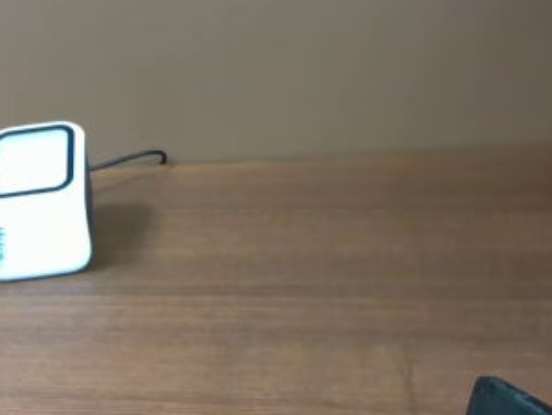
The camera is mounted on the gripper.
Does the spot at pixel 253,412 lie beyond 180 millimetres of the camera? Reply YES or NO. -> YES
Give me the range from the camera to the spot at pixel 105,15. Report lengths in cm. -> around 55.3 centimetres
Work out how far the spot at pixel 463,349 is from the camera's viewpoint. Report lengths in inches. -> around 14.8 inches
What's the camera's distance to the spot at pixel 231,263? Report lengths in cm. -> around 46.0 centimetres
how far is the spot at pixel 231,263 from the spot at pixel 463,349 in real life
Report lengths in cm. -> around 17.1 centimetres
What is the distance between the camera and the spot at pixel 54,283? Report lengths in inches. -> around 17.4 inches
